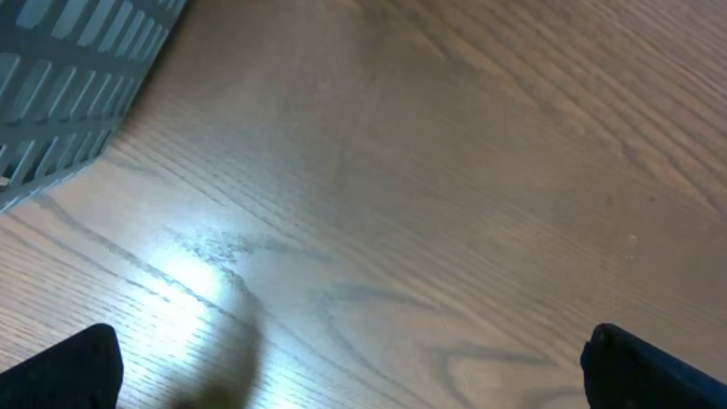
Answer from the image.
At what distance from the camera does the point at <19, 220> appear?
That's 35.4 centimetres.
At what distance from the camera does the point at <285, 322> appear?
That's 39.3 centimetres.
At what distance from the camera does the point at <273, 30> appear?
That's 35.4 centimetres.
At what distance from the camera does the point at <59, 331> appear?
That's 37.2 centimetres.
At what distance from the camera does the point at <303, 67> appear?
That's 36.2 centimetres.
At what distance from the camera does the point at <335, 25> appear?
That's 36.0 centimetres.
